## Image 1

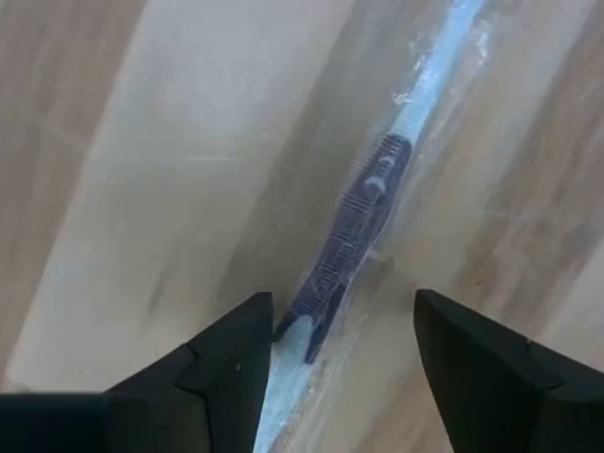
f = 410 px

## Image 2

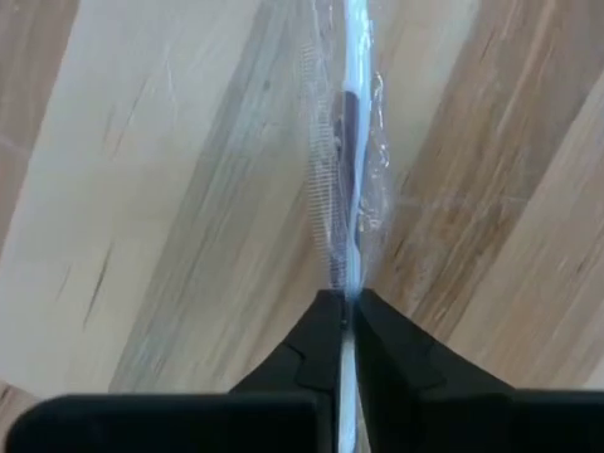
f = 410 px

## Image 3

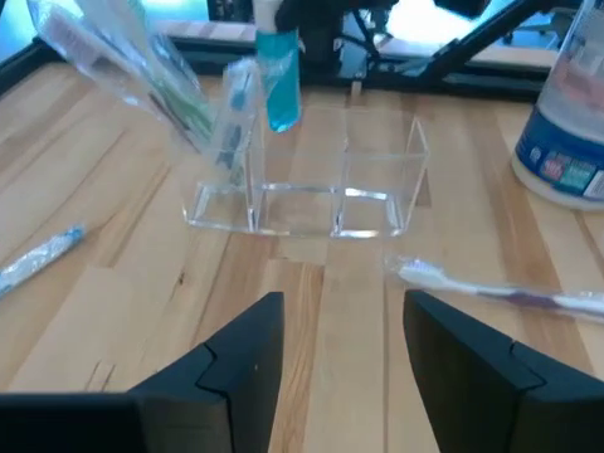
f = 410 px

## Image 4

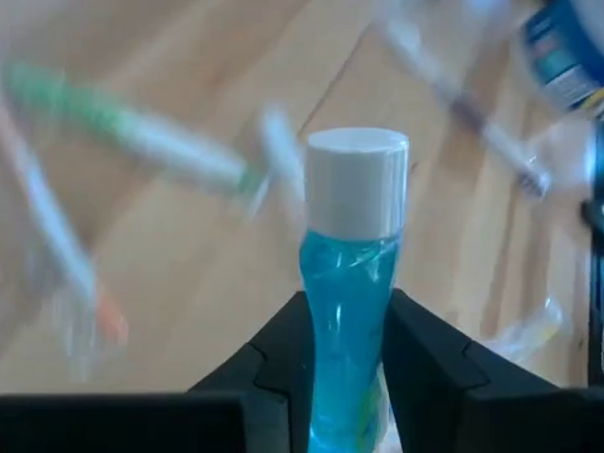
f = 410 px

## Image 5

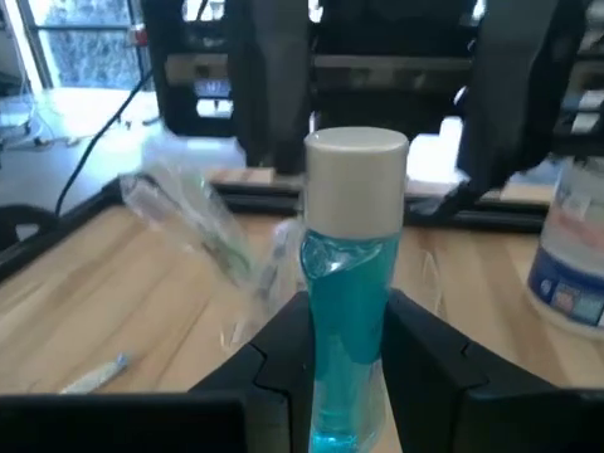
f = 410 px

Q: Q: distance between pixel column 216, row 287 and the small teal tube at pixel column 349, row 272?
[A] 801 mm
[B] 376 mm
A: B
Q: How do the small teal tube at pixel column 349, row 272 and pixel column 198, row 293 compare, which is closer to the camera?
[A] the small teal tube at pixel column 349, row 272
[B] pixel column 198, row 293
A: A
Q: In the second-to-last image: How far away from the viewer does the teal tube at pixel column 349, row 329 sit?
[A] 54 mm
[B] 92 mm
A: B
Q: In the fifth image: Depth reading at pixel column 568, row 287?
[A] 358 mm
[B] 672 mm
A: A
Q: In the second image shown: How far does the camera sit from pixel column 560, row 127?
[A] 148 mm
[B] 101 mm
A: B
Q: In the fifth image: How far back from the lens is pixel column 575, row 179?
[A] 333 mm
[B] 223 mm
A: A
